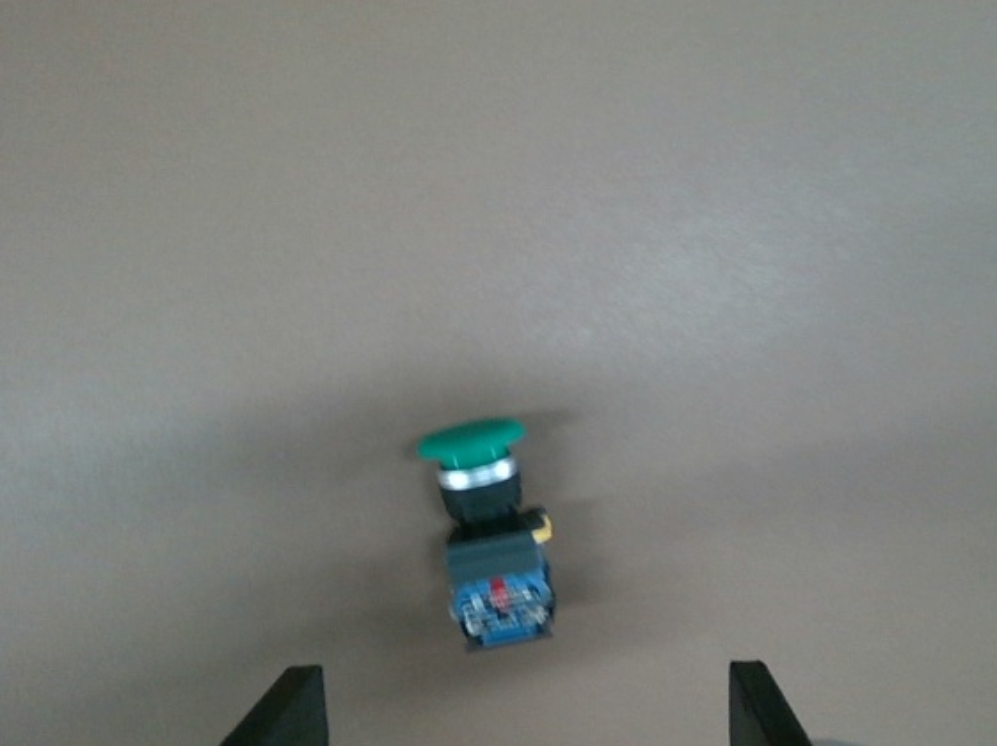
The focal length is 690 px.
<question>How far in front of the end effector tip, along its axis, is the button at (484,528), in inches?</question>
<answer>3.4 in.</answer>
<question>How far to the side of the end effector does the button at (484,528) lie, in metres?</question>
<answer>0.020 m left.</answer>
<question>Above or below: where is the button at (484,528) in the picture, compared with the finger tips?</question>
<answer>Above.</answer>
